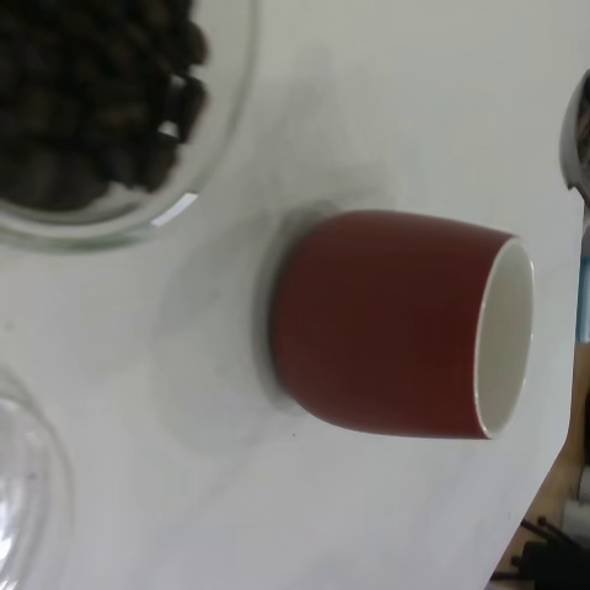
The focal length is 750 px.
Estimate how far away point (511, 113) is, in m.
0.561
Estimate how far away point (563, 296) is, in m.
0.792
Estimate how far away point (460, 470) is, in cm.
54.5
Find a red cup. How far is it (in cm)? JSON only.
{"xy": [393, 321], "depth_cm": 27.0}
